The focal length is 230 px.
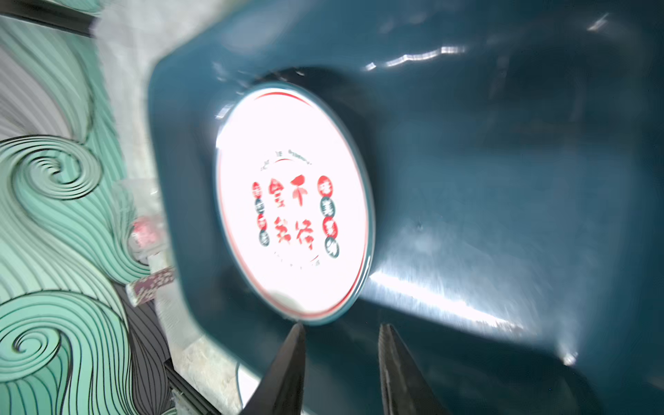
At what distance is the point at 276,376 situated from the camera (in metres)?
0.066

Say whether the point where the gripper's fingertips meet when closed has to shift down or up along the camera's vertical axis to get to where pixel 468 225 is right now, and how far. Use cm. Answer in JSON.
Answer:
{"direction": "up", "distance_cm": 3.8}

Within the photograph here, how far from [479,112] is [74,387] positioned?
823 mm

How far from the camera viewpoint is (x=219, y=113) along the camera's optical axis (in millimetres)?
242

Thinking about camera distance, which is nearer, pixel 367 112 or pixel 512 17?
pixel 512 17

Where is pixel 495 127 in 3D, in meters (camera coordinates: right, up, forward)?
(0.086, 0.040, 0.131)

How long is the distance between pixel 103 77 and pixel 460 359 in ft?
2.360

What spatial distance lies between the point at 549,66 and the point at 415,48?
6.7 centimetres

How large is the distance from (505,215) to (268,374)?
14.1cm

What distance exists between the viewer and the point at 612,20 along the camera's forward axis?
0.095 meters

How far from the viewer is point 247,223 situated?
9.88 inches

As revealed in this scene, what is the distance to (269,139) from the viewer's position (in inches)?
8.27

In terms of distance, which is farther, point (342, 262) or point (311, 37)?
point (342, 262)

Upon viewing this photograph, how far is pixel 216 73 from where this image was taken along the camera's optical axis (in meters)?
0.192

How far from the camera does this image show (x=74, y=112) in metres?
0.469

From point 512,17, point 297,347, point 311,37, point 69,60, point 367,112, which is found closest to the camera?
point 297,347

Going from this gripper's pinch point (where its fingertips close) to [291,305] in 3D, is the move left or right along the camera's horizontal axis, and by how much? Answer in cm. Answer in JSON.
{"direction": "left", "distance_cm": 4.5}

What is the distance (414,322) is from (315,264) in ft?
0.301

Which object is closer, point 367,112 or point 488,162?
point 488,162

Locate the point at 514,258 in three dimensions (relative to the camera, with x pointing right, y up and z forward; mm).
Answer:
(103, -30, 138)

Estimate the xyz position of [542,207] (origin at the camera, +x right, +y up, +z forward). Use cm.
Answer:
(10.8, -0.2, 12.6)

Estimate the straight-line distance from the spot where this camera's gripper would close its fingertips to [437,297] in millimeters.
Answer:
103

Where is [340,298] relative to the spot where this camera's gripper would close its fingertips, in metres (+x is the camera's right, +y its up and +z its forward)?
(0.001, -0.018, 0.086)

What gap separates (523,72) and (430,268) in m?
0.121

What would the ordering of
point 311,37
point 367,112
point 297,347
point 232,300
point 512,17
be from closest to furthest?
1. point 297,347
2. point 512,17
3. point 311,37
4. point 367,112
5. point 232,300

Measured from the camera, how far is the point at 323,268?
20.1 cm

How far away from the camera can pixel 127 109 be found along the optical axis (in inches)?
16.94
